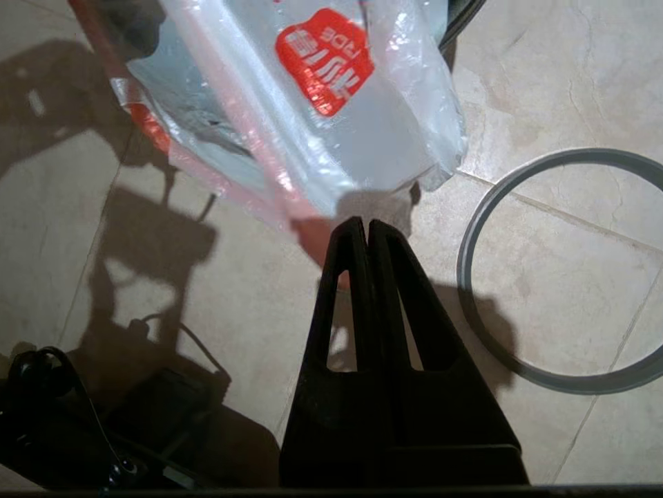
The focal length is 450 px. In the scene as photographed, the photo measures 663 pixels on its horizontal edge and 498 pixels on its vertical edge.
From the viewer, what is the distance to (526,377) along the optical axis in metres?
0.485

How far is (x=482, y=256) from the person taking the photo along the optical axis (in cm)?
48.7

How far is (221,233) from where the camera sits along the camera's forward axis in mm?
534

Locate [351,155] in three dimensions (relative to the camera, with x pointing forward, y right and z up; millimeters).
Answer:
(172, 7, 36)

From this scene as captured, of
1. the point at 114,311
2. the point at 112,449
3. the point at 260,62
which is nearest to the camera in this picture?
the point at 260,62

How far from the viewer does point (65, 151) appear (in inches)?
22.18

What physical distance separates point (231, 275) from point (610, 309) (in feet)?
1.382

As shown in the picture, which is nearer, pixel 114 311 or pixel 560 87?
pixel 560 87

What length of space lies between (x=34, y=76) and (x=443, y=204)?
536mm

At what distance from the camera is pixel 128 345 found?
1.845 ft

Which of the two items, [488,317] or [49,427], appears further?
[488,317]

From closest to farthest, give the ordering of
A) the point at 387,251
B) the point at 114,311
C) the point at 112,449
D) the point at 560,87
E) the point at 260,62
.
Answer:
the point at 387,251
the point at 260,62
the point at 112,449
the point at 560,87
the point at 114,311

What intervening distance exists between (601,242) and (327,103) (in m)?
0.417

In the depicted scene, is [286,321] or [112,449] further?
[286,321]

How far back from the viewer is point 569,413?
48.0cm

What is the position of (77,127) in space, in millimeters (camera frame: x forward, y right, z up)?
(559, -321, 153)

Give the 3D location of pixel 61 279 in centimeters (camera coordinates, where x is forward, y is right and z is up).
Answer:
(57.4, -35.0, -3.9)

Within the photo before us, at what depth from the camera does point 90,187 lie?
561 millimetres

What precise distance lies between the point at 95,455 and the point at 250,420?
0.761 ft

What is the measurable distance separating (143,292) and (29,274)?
0.166 meters

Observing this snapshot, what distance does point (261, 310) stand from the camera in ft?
1.742

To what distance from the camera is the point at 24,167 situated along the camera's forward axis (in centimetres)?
57.4

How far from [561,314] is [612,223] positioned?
0.109 metres
